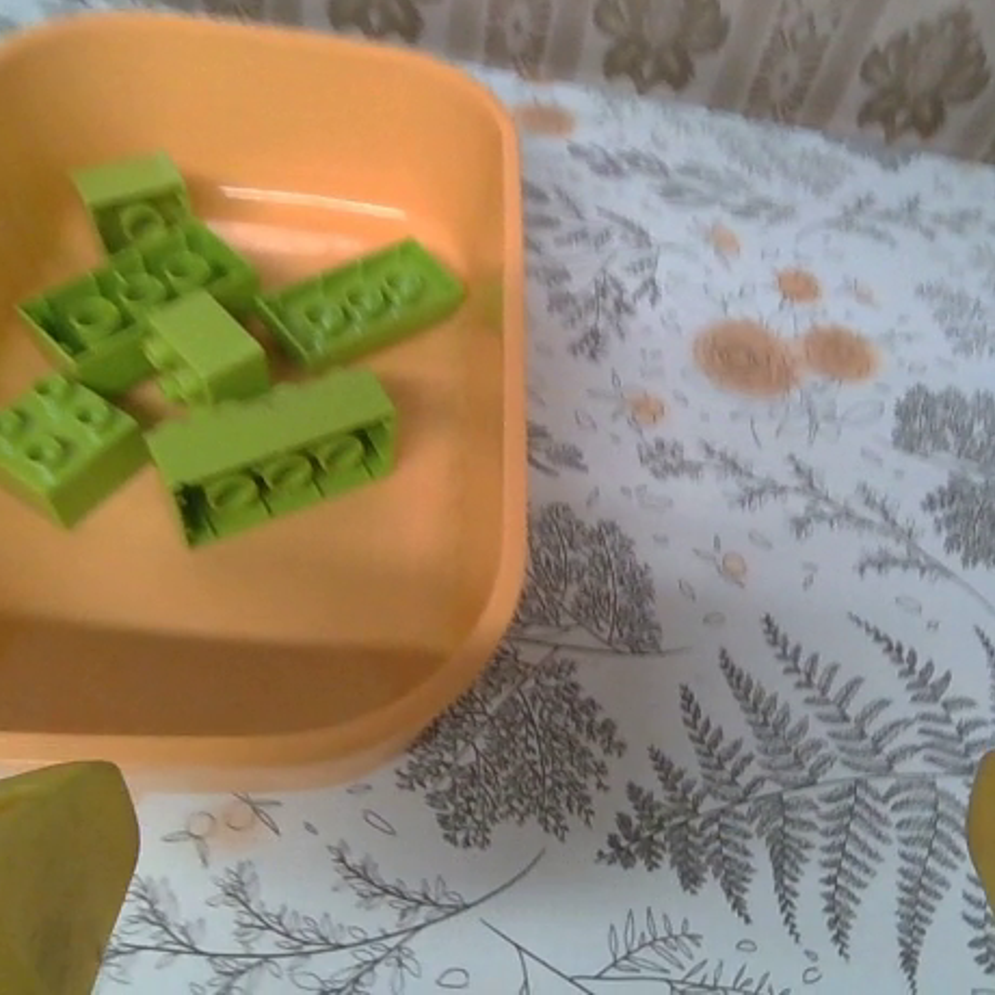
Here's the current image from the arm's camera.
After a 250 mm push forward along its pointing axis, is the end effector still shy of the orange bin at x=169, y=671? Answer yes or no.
no
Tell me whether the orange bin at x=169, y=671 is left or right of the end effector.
left
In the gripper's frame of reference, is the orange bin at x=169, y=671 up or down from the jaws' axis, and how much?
down: 65 mm
